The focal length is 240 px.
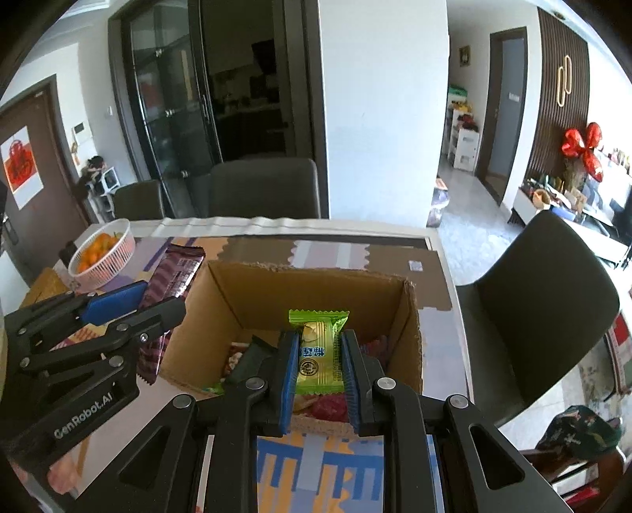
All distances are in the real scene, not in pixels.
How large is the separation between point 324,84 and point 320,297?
1119 millimetres

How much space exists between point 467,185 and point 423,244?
265.6 cm

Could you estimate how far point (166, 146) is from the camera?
54.68 inches

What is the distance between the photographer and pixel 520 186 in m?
1.57

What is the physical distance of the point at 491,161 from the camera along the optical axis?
7.951 ft

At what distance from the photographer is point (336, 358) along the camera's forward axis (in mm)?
104

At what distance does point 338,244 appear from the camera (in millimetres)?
523

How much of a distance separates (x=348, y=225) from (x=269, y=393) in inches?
20.93

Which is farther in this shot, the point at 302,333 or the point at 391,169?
the point at 391,169

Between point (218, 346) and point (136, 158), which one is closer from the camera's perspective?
point (218, 346)

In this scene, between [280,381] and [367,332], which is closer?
[280,381]

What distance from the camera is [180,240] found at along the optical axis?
0.58 m

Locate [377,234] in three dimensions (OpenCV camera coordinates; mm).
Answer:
(131, -84, 541)

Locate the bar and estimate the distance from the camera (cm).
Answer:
(173, 276), 14.2 cm

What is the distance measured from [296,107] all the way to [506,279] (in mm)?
1343

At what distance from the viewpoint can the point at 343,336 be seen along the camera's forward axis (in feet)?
0.34

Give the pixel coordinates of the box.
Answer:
[236, 299]

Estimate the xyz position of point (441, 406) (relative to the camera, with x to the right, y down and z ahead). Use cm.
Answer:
(4.0, 4.4, 6.4)

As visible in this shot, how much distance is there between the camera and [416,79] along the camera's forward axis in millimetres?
799
